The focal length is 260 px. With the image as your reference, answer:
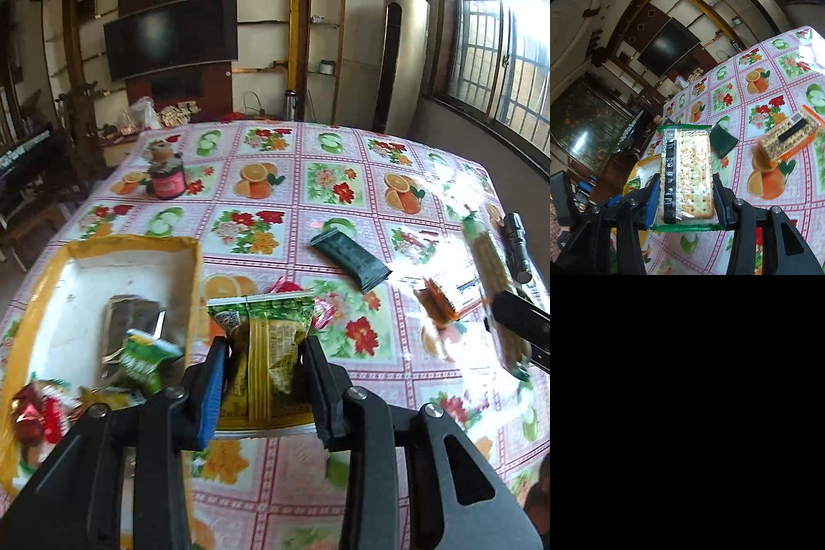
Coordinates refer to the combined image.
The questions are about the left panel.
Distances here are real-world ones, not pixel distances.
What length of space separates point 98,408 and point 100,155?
180.2 cm

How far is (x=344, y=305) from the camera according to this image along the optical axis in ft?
0.844

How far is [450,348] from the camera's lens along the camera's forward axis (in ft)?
0.734

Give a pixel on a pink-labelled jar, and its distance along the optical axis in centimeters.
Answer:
[167, 177], 34.7 centimeters

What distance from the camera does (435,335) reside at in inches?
9.23

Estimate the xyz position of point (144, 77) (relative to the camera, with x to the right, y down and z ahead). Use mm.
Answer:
(-1166, -1816, 1638)

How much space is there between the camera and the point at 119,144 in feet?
5.719

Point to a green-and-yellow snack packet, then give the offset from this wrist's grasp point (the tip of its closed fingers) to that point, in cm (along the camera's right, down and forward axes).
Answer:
[266, 338], offset (0.2, -1.0, -2.2)

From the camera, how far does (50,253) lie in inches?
11.13

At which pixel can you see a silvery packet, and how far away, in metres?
[131, 313], 0.212 metres

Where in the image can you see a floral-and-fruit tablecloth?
(308, 182)

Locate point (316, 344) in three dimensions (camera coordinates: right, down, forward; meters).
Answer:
(0.018, 0.029, 0.107)

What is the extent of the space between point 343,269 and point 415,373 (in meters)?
0.139

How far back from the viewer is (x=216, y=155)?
0.441 meters

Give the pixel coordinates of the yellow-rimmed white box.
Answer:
(190,270)

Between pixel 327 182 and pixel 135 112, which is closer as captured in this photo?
pixel 327 182

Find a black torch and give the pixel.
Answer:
[518, 249]

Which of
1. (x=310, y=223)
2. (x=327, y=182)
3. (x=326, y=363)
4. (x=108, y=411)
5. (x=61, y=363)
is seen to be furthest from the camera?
(x=327, y=182)

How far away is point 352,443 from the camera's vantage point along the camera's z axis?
6.3 cm

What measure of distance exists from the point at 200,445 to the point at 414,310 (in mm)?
260

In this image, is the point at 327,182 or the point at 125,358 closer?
the point at 125,358

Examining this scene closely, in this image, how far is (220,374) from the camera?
0.093 metres

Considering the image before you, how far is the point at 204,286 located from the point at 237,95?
227.8 cm
